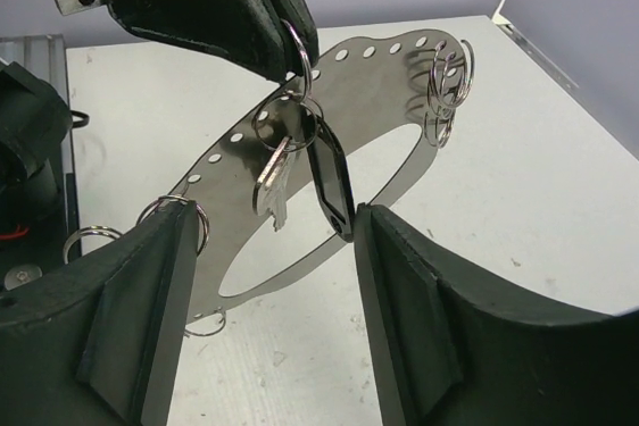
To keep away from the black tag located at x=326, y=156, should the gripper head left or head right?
left
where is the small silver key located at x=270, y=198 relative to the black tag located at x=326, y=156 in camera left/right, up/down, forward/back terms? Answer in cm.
left 1.7, down 1.3 and forward 1.2
